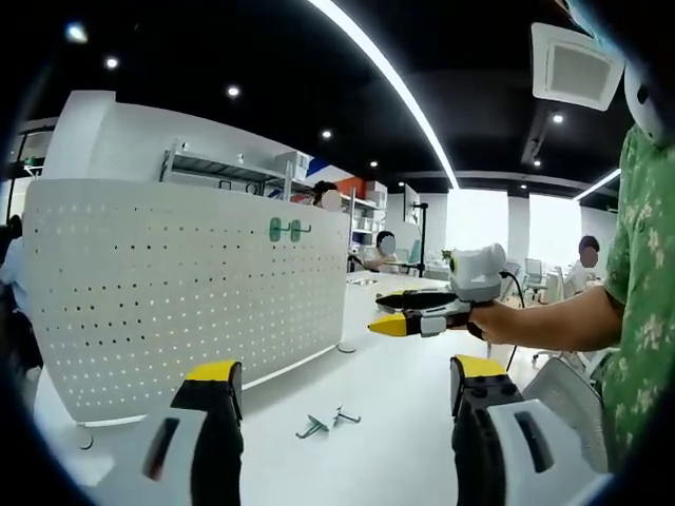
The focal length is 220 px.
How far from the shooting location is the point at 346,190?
15.508ft

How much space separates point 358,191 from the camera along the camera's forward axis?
5.04 metres

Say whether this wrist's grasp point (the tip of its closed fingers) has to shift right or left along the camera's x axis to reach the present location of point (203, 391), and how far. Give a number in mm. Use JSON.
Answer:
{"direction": "left", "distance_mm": 56}

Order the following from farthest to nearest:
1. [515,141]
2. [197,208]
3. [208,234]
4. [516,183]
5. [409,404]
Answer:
[516,183] > [515,141] > [409,404] > [208,234] > [197,208]

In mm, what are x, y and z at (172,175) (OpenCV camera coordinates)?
(-1964, -955, 1884)

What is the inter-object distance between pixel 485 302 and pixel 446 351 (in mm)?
405

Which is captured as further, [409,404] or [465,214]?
[465,214]

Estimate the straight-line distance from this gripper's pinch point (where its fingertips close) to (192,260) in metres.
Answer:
0.27

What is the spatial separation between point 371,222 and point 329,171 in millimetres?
1375

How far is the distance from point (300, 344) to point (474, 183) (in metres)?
5.92

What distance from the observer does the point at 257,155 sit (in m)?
2.87

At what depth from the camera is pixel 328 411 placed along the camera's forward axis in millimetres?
332

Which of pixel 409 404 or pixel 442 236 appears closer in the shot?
pixel 409 404

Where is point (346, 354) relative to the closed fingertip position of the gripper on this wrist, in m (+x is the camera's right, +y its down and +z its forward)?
(0.012, 0.208, 0.436)

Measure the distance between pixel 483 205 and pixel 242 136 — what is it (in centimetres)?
554.7

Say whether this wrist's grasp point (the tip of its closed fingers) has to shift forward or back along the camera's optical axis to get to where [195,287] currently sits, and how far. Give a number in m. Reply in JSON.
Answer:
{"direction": "forward", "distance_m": 0.160}

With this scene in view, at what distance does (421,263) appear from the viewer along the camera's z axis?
2.16 m

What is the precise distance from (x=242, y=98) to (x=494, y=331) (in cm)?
323.7

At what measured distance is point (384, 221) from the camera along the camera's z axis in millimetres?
5150

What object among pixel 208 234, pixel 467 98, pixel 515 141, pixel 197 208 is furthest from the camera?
pixel 515 141

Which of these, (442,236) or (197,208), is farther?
(442,236)

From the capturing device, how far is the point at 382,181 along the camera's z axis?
5.38 m

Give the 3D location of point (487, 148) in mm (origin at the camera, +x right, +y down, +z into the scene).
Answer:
(2637, -2005, 3060)

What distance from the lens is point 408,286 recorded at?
156.5cm

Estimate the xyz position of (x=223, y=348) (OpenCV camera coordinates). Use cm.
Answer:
(-20.8, 15.7, 32.6)

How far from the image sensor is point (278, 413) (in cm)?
30.9

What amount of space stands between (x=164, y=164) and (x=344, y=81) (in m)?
2.31
